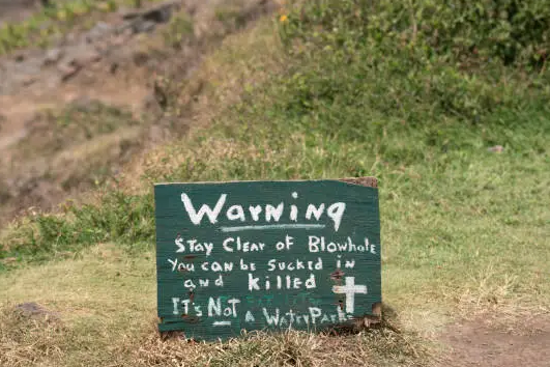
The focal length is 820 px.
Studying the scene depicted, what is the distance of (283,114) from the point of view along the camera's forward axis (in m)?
7.94

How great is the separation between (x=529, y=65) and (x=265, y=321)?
518 centimetres

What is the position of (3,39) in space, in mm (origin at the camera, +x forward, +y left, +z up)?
(15429, 5109, 2701)

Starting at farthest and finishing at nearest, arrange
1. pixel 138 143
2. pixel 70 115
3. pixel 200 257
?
pixel 70 115, pixel 138 143, pixel 200 257

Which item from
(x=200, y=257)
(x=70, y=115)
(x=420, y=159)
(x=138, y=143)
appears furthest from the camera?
(x=70, y=115)

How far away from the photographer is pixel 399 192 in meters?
6.81

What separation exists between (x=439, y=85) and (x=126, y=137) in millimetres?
4408

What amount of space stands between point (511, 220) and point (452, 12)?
3.03 m

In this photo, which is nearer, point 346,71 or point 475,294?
point 475,294

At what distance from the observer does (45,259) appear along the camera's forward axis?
639 centimetres

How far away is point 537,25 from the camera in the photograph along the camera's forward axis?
853 centimetres

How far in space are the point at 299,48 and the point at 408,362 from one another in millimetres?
4975

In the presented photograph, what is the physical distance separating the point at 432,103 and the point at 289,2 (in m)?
2.65

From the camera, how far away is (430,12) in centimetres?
868

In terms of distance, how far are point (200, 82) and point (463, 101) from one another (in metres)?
3.22

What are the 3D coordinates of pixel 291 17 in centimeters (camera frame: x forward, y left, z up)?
(909, -18, 185)

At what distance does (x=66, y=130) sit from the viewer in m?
11.5

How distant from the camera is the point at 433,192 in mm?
6808

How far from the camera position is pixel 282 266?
4477 millimetres

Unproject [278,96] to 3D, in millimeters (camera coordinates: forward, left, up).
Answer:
(8140, -31, 862)

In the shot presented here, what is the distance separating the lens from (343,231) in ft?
14.6

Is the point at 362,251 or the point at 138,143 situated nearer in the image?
the point at 362,251
